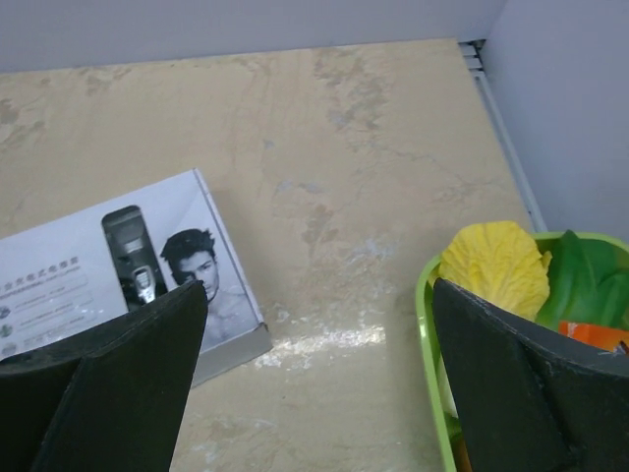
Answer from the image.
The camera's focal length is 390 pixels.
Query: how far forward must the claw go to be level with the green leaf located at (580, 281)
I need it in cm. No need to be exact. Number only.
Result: 13
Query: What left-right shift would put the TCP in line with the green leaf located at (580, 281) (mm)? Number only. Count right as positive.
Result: 252
